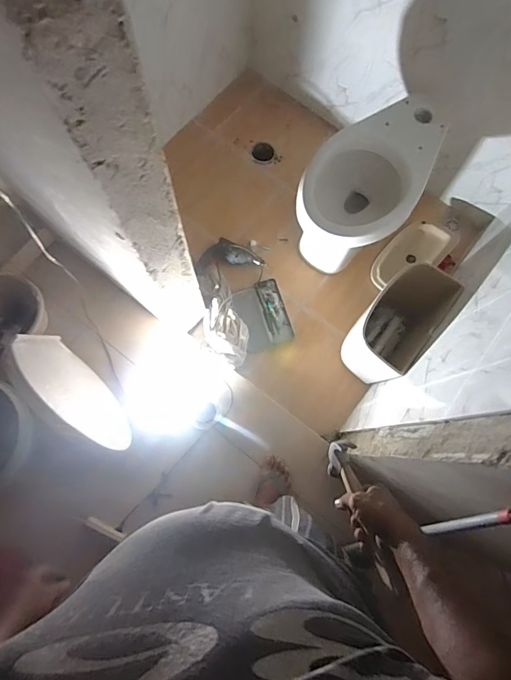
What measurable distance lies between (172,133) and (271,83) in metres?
0.518

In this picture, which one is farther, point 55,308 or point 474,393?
point 55,308

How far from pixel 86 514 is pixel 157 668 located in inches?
49.34

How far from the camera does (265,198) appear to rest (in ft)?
5.704

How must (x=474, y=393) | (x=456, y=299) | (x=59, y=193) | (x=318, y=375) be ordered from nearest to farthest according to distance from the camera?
1. (x=474, y=393)
2. (x=59, y=193)
3. (x=456, y=299)
4. (x=318, y=375)

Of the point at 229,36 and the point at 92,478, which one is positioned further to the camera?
the point at 229,36

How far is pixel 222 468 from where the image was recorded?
1.411 meters

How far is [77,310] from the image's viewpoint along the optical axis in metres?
1.460

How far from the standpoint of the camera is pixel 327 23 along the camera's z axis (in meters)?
1.514

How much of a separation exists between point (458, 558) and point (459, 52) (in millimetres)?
1764

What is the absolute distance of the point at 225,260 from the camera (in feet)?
5.180

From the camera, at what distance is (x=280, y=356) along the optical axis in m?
1.638

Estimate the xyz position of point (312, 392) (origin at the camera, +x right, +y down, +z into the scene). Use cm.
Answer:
(22.6, 20.6, 158.9)

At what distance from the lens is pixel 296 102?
1.821 metres

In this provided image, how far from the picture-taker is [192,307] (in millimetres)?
1510

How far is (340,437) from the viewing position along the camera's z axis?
4.703 feet

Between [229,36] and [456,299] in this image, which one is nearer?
[456,299]

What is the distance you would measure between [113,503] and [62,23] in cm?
129.1

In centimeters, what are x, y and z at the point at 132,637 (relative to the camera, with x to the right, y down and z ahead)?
(-7.5, 18.2, 24.7)

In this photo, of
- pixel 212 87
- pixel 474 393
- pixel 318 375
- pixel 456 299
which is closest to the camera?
pixel 474 393

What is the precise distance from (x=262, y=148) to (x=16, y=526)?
5.543 ft

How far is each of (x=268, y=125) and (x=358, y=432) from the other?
138.0 cm

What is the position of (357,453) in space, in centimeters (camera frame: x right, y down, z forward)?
(28.7, 32.1, 113.3)
